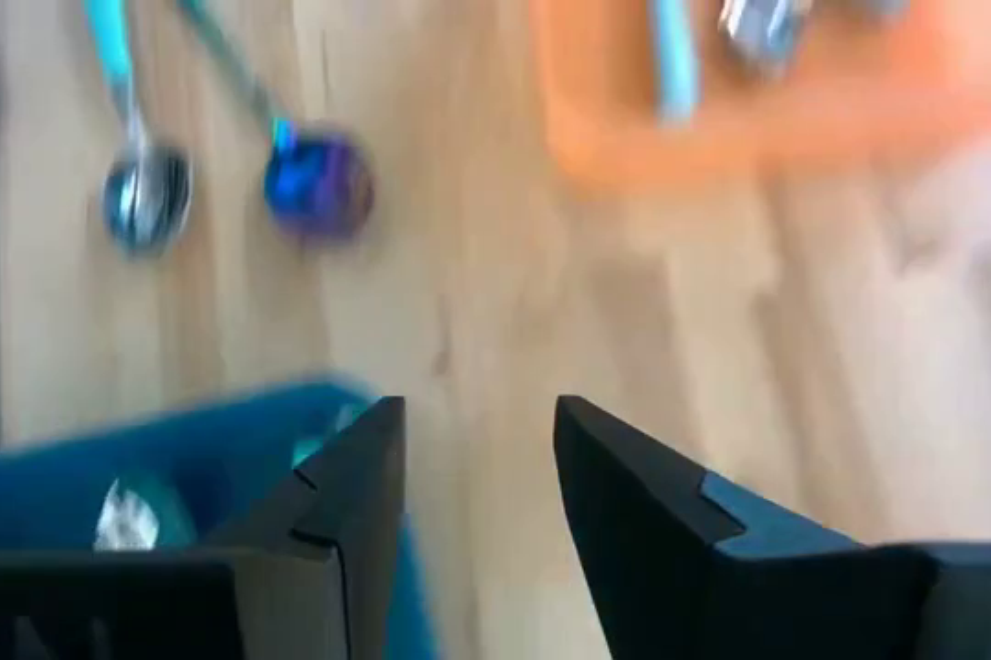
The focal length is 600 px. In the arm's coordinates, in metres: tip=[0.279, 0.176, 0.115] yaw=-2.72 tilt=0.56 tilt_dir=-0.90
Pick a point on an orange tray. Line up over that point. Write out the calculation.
Orange tray: pixel (890, 88)
Spot straight below the gripper: (515, 431)
Error right in the picture ≈ 0.154 m
Error up in the picture ≈ 0.136 m
Picture right, in the arm's axes = (cos(yaw), sin(yaw)) = (cos(-2.72), sin(-2.72)) = (-0.912, -0.409)
Picture up, in the arm's axes = (-sin(yaw), cos(yaw)) = (0.409, -0.912)
Move = error right × picture right + error up × picture up = 0.154 × (-0.912, -0.409) + 0.136 × (0.409, -0.912) = (-0.085, -0.187) m
Target = tip + move = (0.279, 0.176) + (-0.085, -0.187) = (0.194, -0.011) m
Length of the move = √((-0.085)² + (-0.187)²) = 0.205 m
Already lined up (within 0.02 m)? 0.205 ≥ 0.02, so no
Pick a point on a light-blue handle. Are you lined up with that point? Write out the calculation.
Light-blue handle: pixel (116, 35)
Spot straight below the gripper: (515, 431)
Error right in the picture ≈ -0.170 m
Error up in the picture ≈ 0.173 m
Picture right, in the arm's axes = (cos(yaw), sin(yaw)) = (cos(-2.72), sin(-2.72)) = (-0.912, -0.409)
Picture up, in the arm's axes = (-sin(yaw), cos(yaw)) = (0.409, -0.912)
Move = error right × picture right + error up × picture up = -0.170 × (-0.912, -0.409) + 0.173 × (0.409, -0.912) = (0.226, -0.088) m
Target = tip + move = (0.279, 0.176) + (0.226, -0.088) = (0.505, 0.088) m
Length of the move = √(0.226² + (-0.088)²) = 0.243 m
Lined up (within 0.02 m)? 0.243 ≥ 0.02, so no
